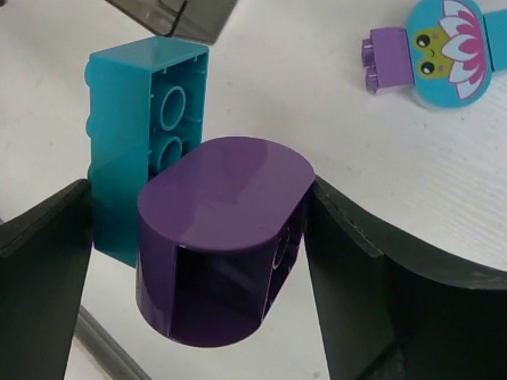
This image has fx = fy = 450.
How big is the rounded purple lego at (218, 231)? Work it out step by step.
True span ~ 6.6 cm
Edge pixels: (198, 346), (236, 137)
Span in pixels = sqrt((236 - 198)**2 + (346 - 137)**2) = 212 px
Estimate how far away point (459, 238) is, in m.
0.273
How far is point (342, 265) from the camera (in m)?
0.102
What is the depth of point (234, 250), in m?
0.101
